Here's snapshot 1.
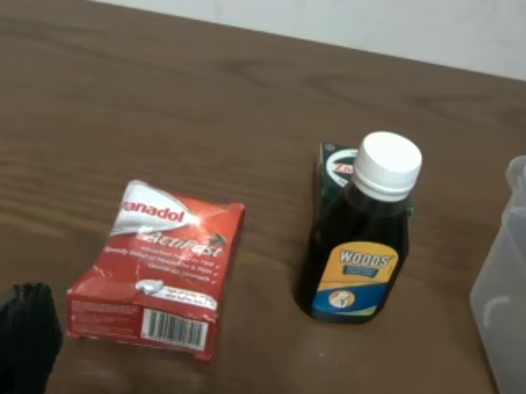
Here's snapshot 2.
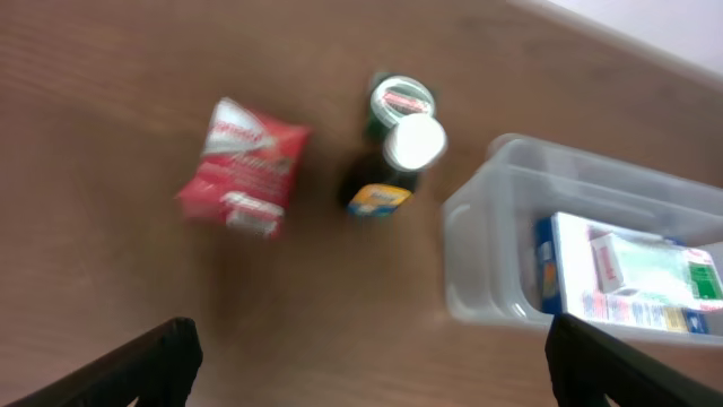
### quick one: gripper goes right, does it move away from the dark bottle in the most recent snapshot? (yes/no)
No.

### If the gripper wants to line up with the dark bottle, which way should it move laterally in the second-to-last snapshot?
right

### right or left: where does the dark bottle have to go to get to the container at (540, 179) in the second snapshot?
right

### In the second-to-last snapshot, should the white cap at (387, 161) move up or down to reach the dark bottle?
down

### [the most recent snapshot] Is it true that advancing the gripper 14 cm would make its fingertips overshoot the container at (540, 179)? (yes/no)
No.

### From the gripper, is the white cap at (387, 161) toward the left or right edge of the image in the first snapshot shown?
right

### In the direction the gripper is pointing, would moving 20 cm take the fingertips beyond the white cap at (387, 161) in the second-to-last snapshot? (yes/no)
Yes.

